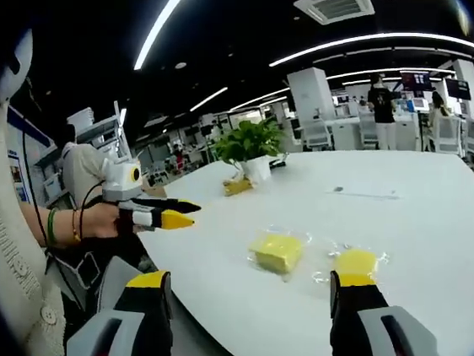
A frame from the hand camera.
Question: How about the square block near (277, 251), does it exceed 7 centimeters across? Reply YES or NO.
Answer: YES

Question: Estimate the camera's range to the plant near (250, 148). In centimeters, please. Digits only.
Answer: 83.1

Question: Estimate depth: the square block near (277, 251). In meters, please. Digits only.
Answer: 0.359

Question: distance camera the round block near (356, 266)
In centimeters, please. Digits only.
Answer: 25.1

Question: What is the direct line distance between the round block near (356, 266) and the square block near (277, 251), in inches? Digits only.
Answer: 6.6

